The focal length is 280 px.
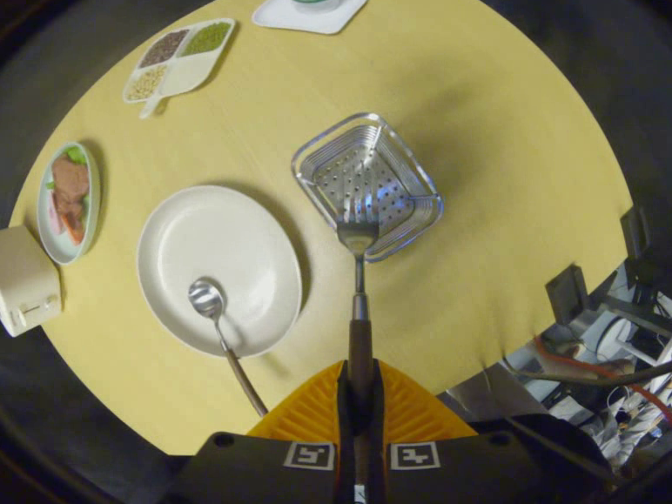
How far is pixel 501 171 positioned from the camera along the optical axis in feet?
0.88

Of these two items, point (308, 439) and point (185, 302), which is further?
point (185, 302)

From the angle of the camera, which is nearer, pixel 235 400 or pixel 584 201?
pixel 584 201

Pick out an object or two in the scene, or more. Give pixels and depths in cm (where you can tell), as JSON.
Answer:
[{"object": "toaster-like white box", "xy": [16, 279]}, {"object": "metal cutlery holder", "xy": [405, 174]}, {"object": "round white plate", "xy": [238, 239], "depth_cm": 28.9}, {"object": "spoon", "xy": [219, 321], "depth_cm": 30.6}, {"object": "divided snack tray", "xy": [178, 61]}, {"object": "fork", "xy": [359, 283]}]

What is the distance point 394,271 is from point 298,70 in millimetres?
289

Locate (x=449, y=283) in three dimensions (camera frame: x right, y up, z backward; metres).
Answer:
(0.121, -0.038, -0.287)

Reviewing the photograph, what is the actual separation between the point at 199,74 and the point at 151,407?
0.61 m

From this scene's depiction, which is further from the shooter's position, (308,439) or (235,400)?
(235,400)

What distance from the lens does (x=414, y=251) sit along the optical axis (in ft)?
0.95

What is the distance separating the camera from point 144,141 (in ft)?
0.94

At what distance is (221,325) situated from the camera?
1.003 feet

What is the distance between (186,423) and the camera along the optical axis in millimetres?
358

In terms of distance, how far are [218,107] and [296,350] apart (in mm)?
342

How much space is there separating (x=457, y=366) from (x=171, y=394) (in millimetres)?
431

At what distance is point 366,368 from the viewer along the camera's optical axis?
0.12 meters

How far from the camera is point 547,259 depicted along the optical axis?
0.27m

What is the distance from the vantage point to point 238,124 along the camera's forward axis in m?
0.28

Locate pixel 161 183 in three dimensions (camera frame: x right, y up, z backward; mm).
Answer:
(-216, 97, -294)
